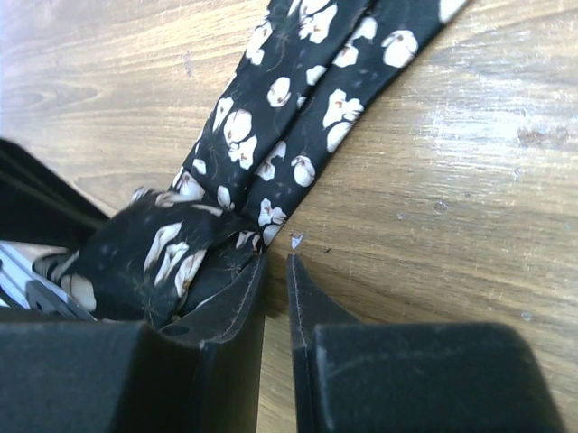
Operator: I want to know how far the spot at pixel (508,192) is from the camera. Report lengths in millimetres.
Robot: roughly 102mm
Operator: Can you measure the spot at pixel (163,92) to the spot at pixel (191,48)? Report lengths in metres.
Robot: roughly 0.033m
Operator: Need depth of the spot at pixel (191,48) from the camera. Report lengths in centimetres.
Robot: roughly 19.1cm
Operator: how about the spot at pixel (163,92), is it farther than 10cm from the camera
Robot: yes
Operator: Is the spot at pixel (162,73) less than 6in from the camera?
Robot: no
